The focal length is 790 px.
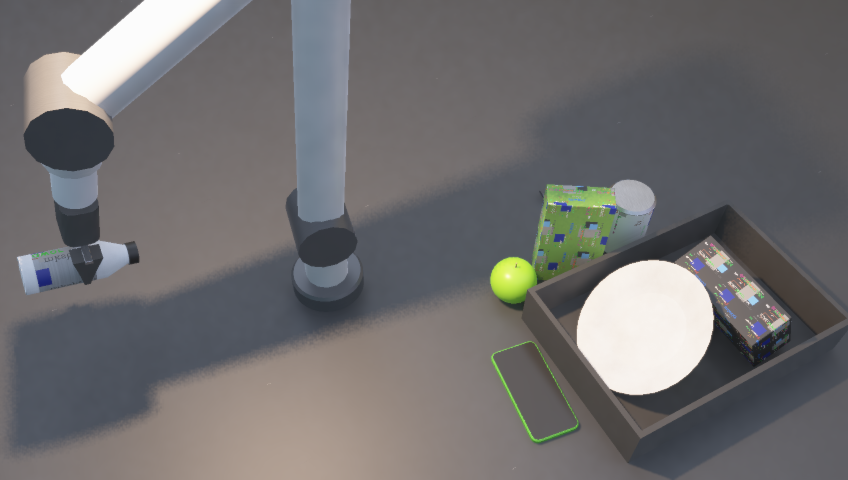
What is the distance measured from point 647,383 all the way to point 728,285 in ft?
0.592

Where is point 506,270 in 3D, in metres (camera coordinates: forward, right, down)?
(1.167, 0.122, 0.045)

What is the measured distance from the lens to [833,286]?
1.235 meters

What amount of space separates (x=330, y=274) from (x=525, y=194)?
0.389m

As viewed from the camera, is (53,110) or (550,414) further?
(550,414)

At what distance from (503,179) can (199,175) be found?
0.529 m

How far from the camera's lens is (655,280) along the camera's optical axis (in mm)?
1139

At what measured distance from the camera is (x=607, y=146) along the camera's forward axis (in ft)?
4.686

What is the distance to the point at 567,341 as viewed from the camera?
1.076m

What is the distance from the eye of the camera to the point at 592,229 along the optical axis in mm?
1133

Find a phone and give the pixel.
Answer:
(534, 392)

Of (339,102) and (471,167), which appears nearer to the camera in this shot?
(339,102)

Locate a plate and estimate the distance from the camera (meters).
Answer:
[645, 326], 1.124 meters

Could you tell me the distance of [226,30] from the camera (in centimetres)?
163.1

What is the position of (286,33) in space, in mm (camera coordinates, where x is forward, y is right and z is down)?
(1627, -284, -427)

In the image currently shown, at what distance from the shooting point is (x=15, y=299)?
119.7cm

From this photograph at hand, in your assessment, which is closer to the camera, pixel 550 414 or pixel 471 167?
pixel 550 414

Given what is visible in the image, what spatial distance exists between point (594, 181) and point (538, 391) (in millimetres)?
437

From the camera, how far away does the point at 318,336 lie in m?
1.163
